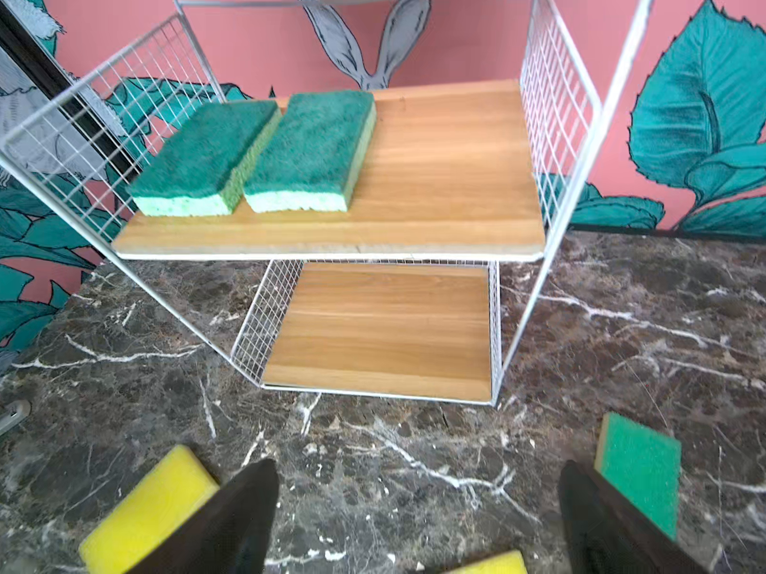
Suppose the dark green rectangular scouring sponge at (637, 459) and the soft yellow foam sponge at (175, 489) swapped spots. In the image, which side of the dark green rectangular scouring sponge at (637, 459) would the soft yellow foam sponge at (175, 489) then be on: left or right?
Right
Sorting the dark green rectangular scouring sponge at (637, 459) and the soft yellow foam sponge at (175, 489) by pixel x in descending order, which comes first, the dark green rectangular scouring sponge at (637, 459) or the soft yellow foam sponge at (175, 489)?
The dark green rectangular scouring sponge
